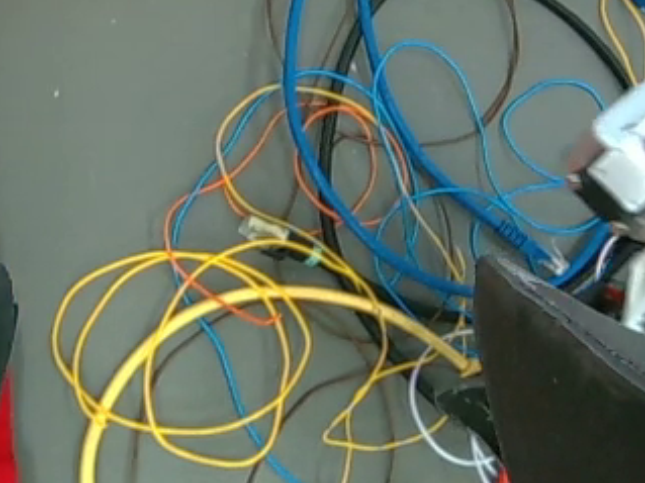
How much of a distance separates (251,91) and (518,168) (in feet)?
0.55

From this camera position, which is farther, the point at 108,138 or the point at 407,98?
the point at 407,98

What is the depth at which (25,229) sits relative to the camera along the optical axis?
366 millimetres

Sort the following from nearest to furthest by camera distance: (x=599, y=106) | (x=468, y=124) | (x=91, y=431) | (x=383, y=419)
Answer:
1. (x=91, y=431)
2. (x=383, y=419)
3. (x=468, y=124)
4. (x=599, y=106)

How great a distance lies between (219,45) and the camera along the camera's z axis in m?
0.42

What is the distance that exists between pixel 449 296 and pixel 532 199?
0.290 ft

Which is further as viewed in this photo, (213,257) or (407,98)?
(407,98)

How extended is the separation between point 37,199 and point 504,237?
0.840 ft

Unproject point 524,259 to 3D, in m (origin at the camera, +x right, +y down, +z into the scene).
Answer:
(0.114, 0.009, 0.468)

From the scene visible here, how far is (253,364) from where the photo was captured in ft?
1.30

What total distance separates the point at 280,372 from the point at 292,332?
0.83 inches

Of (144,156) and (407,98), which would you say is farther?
(407,98)

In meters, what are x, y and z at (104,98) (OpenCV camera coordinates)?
(-0.113, -0.074, 0.394)

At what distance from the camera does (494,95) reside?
0.49m

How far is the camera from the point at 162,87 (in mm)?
407

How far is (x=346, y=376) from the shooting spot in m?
0.41

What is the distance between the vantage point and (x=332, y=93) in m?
0.44

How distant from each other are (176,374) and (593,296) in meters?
0.19

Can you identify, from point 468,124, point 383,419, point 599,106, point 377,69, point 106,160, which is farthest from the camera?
point 599,106

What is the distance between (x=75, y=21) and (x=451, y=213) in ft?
0.76

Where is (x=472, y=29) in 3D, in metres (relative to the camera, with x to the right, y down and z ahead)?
(0.092, -0.132, 0.492)

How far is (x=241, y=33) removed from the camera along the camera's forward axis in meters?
0.43

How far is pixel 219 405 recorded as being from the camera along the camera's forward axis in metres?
0.39
